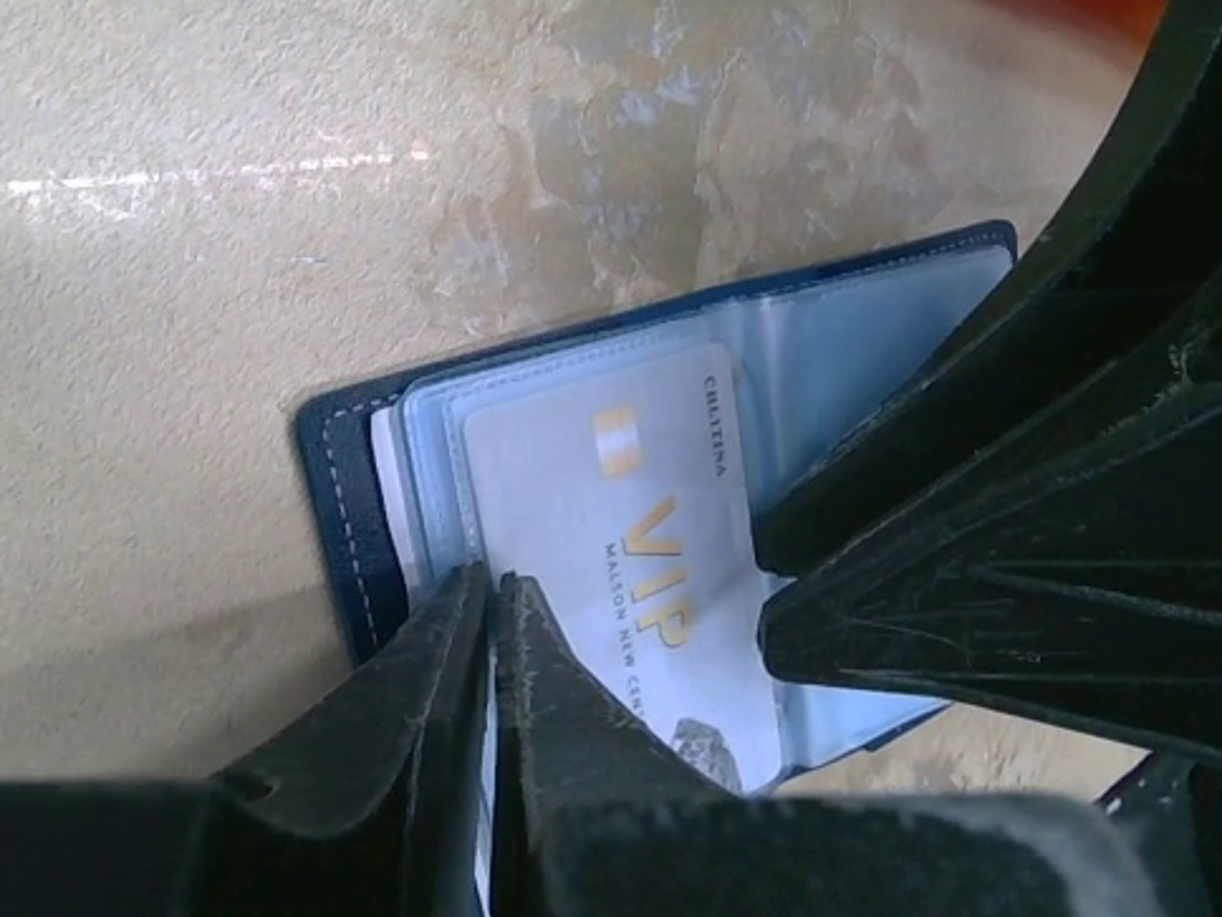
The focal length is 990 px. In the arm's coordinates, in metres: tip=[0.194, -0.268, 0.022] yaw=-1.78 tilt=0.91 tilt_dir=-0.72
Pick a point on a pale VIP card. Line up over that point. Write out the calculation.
Pale VIP card: pixel (609, 478)
Going straight down, the gripper lands at: (452, 577)
Offset right in the image ~ 0.026 m
Offset up in the image ~ 0.015 m
Image right, in the arm's axes = (cos(yaw), sin(yaw)) = (cos(-1.78), sin(-1.78)) = (-0.208, -0.978)
Image up, in the arm's axes = (-sin(yaw), cos(yaw)) = (0.978, -0.208)
Move = offset right * image right + offset up * image up = 0.026 * (-0.208, -0.978) + 0.015 * (0.978, -0.208) = (0.009, -0.029) m
New position = tip + move = (0.194, -0.268) + (0.009, -0.029) = (0.203, -0.297) m
Distance to move = sqrt(0.009**2 + (-0.029)**2) = 0.030 m
Lined up before moving (within 0.02 m)? 0.030 >= 0.02, so no
